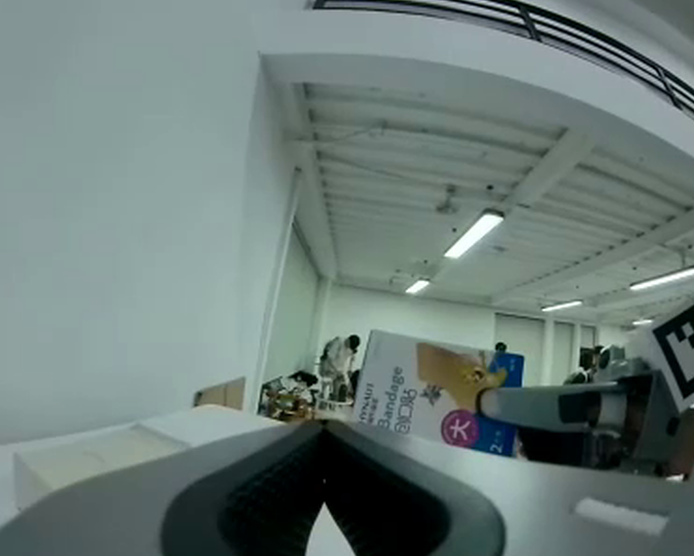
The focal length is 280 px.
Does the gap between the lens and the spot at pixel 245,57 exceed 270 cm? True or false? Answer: false
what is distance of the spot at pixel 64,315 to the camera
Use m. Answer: 0.463 m
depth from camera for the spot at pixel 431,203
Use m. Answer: 3.022 m
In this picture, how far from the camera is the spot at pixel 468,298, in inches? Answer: 211.3 in
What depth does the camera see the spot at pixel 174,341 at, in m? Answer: 0.943 m
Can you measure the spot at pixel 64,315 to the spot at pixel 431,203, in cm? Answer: 314.0 cm
